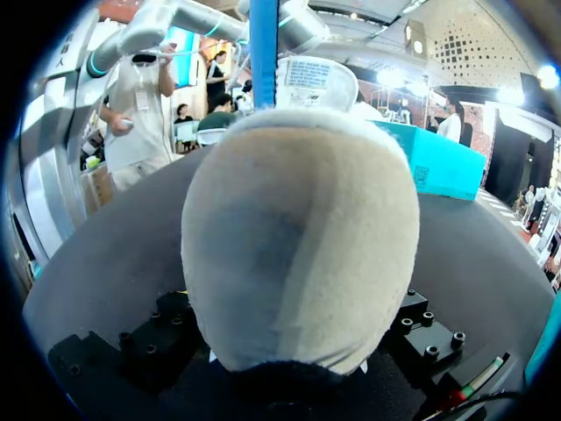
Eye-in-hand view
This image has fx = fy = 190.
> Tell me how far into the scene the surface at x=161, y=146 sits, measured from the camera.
Estimated at 0.656 m.
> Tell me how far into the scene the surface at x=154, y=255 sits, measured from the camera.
Estimated at 0.152 m.
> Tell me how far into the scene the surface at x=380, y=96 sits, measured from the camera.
Estimated at 3.727 m.
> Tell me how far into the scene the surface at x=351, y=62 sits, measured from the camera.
Estimated at 3.591 m.
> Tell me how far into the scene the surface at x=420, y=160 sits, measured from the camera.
Estimated at 0.303 m.
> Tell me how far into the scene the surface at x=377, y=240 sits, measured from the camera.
Estimated at 0.043 m.
